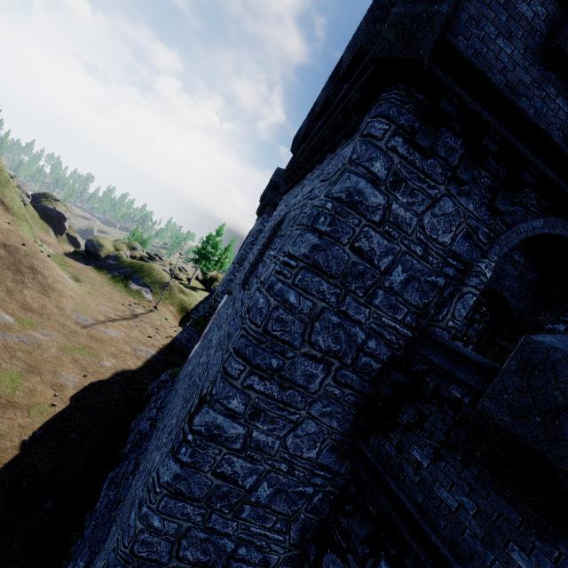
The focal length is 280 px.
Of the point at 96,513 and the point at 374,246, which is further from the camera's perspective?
the point at 96,513

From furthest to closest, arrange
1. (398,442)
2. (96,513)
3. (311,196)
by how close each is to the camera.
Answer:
(96,513)
(311,196)
(398,442)

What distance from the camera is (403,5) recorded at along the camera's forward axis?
14.7 feet

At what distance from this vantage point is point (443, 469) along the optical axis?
14.0ft

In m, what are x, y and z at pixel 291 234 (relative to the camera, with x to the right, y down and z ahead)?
(0.16, -1.05, 6.04)

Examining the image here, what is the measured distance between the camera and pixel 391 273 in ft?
17.5

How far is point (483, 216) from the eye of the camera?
5.46 metres

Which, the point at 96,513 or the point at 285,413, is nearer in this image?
the point at 285,413

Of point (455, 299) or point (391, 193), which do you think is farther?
point (455, 299)

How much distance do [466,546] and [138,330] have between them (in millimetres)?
23919

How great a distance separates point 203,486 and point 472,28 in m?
9.02

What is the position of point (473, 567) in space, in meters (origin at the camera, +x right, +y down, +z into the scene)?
(2.38, 3.56, 3.57)

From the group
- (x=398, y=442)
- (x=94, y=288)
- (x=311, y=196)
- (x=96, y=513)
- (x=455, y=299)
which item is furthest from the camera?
(x=94, y=288)

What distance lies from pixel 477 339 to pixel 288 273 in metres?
6.62

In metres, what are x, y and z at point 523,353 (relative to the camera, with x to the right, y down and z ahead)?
(3.12, 0.91, 3.71)

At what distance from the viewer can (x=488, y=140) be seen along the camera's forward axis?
486cm

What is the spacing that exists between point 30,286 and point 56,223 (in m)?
37.1

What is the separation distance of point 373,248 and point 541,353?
275cm

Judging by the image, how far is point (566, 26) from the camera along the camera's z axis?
441 cm

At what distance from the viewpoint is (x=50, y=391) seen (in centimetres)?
1277

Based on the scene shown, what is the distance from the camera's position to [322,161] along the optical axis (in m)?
7.66

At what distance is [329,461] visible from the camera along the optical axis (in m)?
5.75

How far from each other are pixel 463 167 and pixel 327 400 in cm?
499
